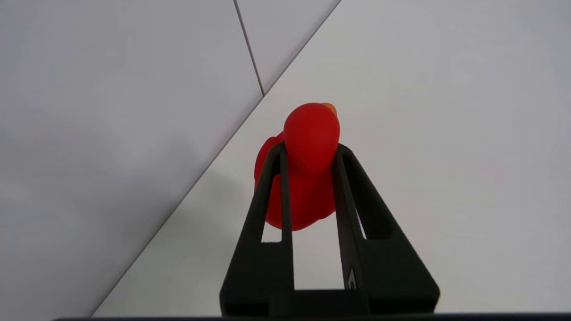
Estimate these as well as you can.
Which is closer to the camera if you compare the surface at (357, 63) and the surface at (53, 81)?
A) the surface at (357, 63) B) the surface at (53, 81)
B
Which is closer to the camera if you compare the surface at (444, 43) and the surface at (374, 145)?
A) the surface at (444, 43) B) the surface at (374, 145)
B
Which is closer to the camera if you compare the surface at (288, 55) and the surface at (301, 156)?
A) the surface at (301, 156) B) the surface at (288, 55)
A
